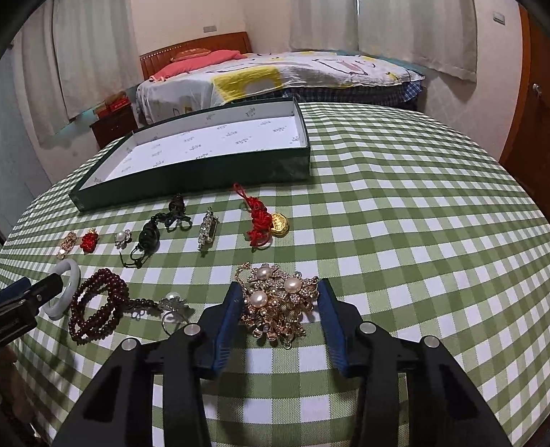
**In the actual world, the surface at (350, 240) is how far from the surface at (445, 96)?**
They're about 1626mm apart.

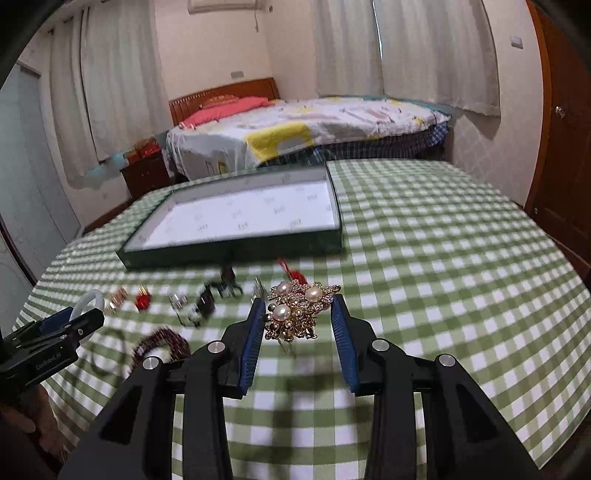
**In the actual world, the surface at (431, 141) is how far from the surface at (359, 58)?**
They're about 956mm apart.

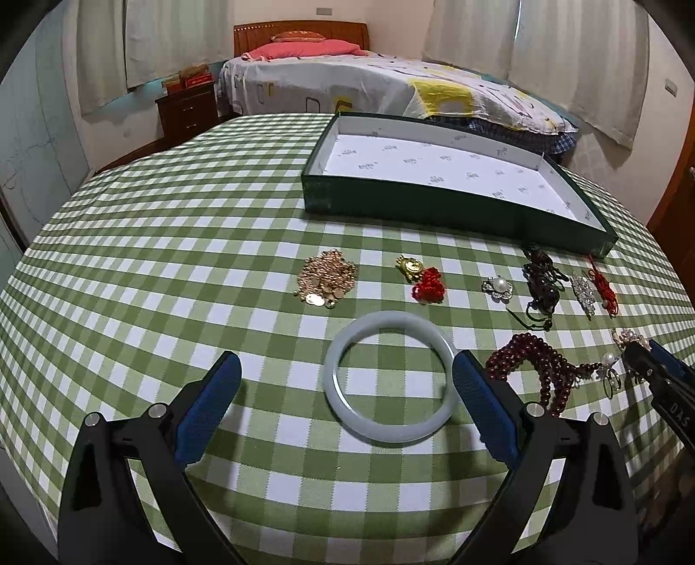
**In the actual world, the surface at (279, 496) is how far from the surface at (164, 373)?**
They're about 89mm apart.

